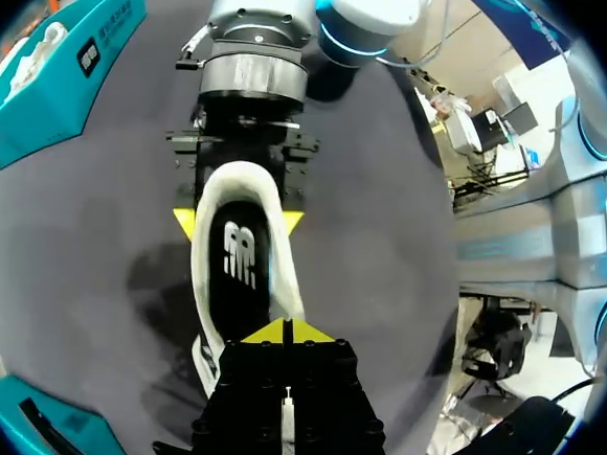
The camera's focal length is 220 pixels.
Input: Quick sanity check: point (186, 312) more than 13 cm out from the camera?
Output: Yes
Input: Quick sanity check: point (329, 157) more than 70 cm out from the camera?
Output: No
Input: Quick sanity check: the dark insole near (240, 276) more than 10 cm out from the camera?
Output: Yes
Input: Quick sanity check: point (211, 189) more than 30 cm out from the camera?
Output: No
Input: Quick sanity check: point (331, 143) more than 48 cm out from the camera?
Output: No
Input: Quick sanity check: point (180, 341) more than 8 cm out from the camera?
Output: Yes
